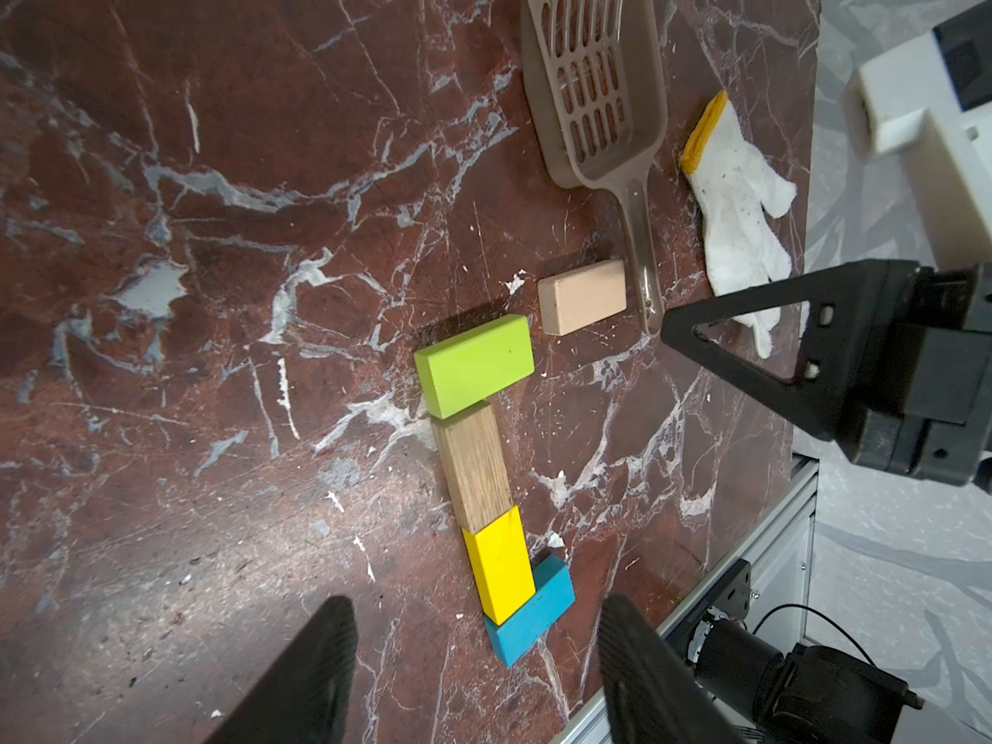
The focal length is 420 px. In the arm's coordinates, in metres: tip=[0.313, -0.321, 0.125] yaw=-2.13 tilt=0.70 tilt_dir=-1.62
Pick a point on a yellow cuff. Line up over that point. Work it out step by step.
Yellow cuff: pixel (704, 133)
Spot straight below the gripper: (323, 469)
Offset right in the picture ≈ 0.264 m
Offset up in the picture ≈ 0.177 m
Picture right, in the arm's axes = (cos(yaw), sin(yaw)) = (cos(-2.13), sin(-2.13)) = (-0.531, -0.848)
Picture up, in the arm's axes = (-sin(yaw), cos(yaw)) = (0.848, -0.531)
Move = offset right · picture right + offset up · picture up = 0.264 · (-0.531, -0.848) + 0.177 · (0.848, -0.531) = (0.010, -0.318) m
Target = tip + move = (0.313, -0.321) + (0.010, -0.318) = (0.323, -0.639) m
Length of the move = √(0.010² + (-0.318)²) = 0.318 m
Lined up to begin with (within 0.02 m)? 0.318 ≥ 0.02, so no
